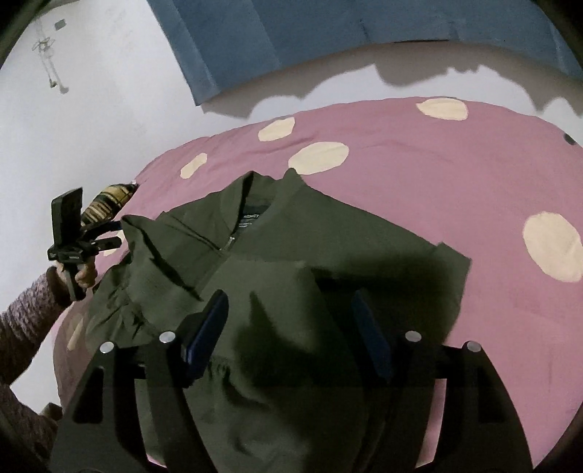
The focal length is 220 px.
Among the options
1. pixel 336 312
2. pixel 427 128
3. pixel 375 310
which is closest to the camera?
pixel 375 310

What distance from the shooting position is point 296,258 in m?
0.229

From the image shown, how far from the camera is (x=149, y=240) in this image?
295 millimetres

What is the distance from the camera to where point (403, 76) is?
463mm

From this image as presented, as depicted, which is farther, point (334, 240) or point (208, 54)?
point (208, 54)

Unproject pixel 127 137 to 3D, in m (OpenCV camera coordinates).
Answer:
(-0.990, -0.597, 0.986)

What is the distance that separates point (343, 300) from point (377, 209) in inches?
4.90

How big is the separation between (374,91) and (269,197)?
0.518 metres

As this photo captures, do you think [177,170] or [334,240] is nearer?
[334,240]

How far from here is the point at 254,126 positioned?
58.8cm

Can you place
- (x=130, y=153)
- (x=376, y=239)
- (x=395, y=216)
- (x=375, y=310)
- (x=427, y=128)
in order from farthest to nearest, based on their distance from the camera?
(x=130, y=153) → (x=427, y=128) → (x=395, y=216) → (x=376, y=239) → (x=375, y=310)

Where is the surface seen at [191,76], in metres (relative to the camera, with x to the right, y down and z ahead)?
(-0.387, -0.618, 0.636)

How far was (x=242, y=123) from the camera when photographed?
0.836 metres

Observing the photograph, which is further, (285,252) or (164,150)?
(164,150)

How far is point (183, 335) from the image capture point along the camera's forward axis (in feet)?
0.239

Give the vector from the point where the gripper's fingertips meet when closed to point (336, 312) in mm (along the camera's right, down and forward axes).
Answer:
(34, 24, 39)

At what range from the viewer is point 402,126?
1.039 ft

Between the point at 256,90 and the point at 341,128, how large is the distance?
0.509 metres

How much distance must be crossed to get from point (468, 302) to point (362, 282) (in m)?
0.100

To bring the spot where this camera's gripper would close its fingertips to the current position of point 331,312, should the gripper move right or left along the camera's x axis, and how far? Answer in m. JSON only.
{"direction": "right", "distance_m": 0.030}

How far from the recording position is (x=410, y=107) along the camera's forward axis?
13.23 inches

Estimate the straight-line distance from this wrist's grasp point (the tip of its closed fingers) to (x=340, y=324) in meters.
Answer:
0.056

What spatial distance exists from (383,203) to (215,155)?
46.7 centimetres

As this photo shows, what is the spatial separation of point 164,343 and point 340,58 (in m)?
0.740

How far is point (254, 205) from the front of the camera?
1.088 ft

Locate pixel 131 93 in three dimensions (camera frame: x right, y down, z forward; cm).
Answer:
(-94.6, -84.3, 85.9)

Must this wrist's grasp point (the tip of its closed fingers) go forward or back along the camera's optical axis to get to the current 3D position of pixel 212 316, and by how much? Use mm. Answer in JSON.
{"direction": "back", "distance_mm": 39}
